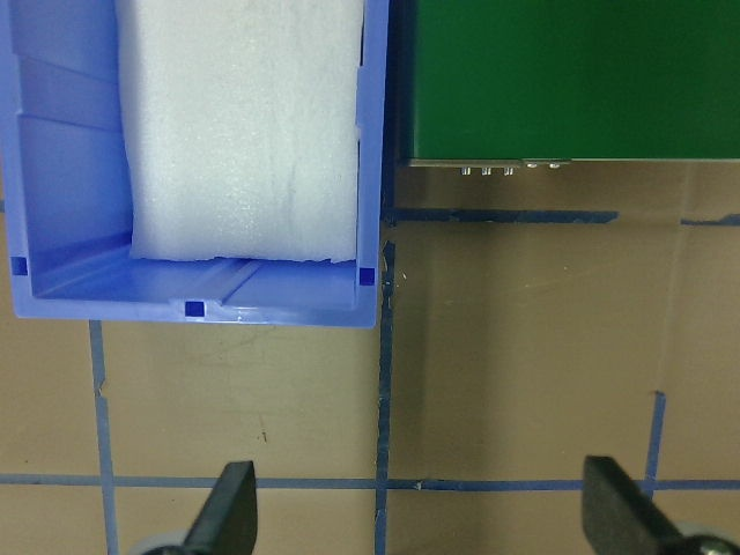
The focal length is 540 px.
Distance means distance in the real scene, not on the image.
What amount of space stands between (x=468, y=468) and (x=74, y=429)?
34.2 centimetres

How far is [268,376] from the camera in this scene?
45.2 cm

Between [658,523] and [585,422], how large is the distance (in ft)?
1.267

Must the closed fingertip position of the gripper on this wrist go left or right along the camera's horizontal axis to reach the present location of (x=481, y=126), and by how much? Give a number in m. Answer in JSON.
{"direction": "right", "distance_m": 0.058}

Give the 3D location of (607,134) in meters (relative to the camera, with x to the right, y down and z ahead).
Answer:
(0.152, -0.094, 0.349)

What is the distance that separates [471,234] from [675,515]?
32.6 centimetres

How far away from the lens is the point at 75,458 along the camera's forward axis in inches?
18.22

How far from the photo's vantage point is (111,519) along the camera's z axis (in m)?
0.475

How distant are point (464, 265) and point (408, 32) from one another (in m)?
0.182

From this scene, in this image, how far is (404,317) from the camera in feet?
1.458

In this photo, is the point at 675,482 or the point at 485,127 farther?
the point at 675,482

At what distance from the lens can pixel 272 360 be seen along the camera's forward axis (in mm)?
449

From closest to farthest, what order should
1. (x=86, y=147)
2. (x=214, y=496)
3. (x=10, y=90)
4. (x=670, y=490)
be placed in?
(x=214, y=496) → (x=10, y=90) → (x=86, y=147) → (x=670, y=490)

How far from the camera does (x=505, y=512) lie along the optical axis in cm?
48.3

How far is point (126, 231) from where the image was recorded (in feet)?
1.300

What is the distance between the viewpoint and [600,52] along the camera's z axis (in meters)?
0.340

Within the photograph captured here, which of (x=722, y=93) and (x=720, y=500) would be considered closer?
(x=722, y=93)

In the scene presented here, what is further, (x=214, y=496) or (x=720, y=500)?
(x=720, y=500)

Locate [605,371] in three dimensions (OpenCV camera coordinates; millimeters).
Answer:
(199, 79, 459)

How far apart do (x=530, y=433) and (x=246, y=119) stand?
1.138 ft

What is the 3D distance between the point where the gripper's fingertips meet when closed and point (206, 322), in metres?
0.177

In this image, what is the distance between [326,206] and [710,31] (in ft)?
0.904

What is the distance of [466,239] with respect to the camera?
1.420 ft

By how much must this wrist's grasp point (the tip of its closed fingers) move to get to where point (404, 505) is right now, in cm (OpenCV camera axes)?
(1.5, 14.5, 31.9)

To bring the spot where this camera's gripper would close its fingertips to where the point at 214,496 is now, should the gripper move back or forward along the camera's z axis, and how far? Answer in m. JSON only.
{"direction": "back", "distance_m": 0.035}

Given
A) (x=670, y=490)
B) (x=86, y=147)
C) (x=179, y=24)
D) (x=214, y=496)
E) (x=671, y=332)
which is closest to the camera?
(x=214, y=496)

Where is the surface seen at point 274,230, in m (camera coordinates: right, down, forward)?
(-0.073, -0.036, 0.396)
